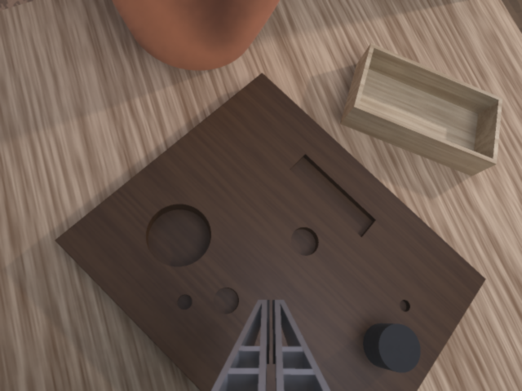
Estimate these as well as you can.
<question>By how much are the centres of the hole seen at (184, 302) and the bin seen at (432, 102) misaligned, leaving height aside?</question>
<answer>about 7 inches</answer>
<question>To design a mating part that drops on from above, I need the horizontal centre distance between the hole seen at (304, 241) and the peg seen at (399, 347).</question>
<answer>about 2 inches</answer>
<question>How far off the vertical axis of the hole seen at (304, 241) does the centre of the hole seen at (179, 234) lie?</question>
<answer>about 2 inches</answer>
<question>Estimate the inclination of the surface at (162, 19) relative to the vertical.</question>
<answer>about 10°</answer>
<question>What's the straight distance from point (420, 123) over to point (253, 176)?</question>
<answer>about 5 inches</answer>
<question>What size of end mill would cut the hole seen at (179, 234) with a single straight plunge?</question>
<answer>about 1 inch</answer>
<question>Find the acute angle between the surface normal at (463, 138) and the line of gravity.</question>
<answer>about 0°</answer>
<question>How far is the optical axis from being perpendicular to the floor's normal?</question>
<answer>about 69°</answer>
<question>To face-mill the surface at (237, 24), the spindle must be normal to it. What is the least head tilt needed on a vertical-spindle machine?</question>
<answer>about 80°</answer>
